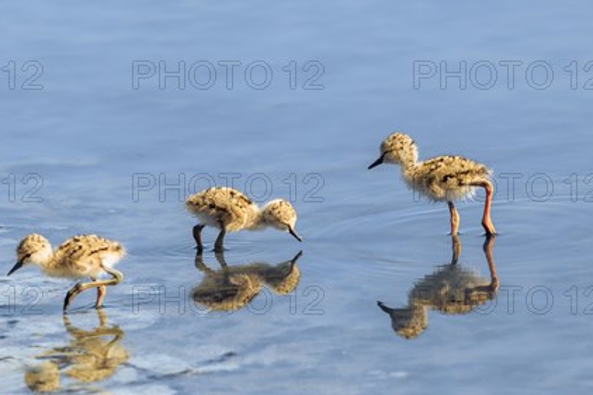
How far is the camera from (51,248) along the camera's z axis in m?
12.3

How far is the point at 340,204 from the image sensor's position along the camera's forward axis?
1405 cm

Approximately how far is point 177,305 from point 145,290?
1.54 ft

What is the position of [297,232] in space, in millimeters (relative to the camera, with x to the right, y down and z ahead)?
(6, 289, 13491)

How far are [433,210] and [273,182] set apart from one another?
57.9 inches

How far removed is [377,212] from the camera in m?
13.9

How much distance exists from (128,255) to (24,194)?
1853 mm

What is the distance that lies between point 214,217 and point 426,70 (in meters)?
4.71

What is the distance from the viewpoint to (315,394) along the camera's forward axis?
10225mm

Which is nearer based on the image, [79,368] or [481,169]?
[79,368]

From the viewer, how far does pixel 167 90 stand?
17050 mm

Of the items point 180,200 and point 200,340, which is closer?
point 200,340

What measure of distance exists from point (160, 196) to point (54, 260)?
2.61 m

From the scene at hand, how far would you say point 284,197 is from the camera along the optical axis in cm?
1424

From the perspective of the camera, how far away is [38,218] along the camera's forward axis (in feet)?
45.4

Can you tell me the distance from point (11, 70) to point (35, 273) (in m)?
5.37

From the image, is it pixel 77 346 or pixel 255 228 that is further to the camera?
pixel 255 228

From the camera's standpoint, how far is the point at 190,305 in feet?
39.2

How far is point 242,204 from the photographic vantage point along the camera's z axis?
13.0m

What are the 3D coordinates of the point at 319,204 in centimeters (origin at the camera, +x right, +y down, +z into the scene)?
(20, 6, 1406)

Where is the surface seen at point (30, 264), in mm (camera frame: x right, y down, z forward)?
(-1962, 497, 12033)
